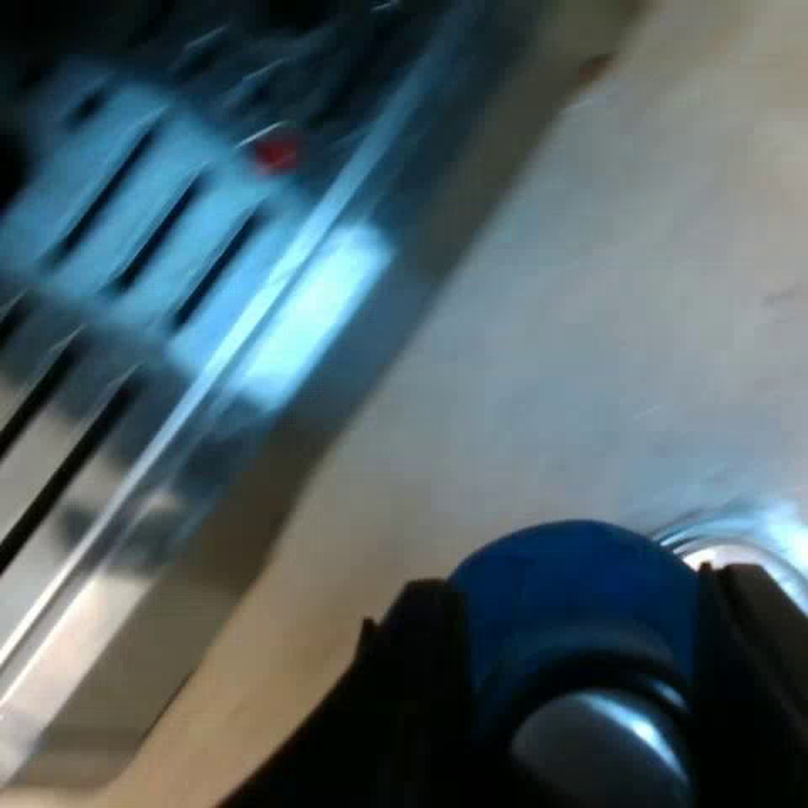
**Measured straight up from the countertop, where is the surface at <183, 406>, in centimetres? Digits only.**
5.6

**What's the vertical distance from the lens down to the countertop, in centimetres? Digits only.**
27.2

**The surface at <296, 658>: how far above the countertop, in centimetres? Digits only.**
0.0

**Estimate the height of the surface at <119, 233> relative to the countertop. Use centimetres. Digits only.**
5.5

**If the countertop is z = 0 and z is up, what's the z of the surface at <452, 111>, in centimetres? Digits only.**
5.2

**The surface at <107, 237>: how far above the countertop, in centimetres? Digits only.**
5.5

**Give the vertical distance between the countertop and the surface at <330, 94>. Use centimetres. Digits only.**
5.5

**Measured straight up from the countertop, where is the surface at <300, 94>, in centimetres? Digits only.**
5.5

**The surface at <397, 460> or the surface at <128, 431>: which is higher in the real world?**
surface at <128, 431>

